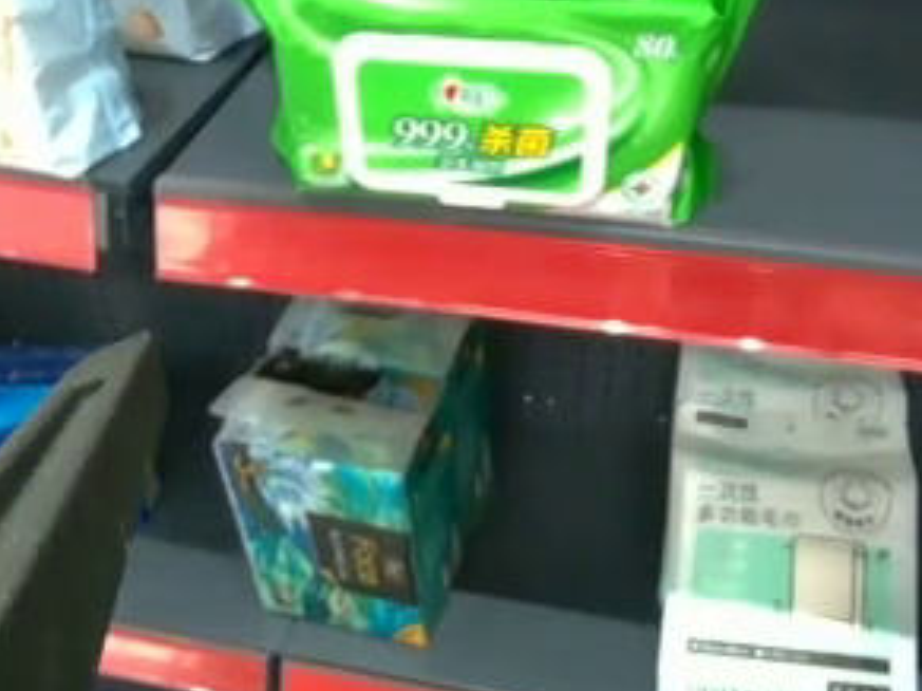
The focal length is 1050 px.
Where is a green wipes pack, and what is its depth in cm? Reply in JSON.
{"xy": [499, 74], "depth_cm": 41.6}
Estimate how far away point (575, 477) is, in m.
0.867
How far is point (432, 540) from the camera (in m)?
0.709
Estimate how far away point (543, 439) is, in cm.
89.3
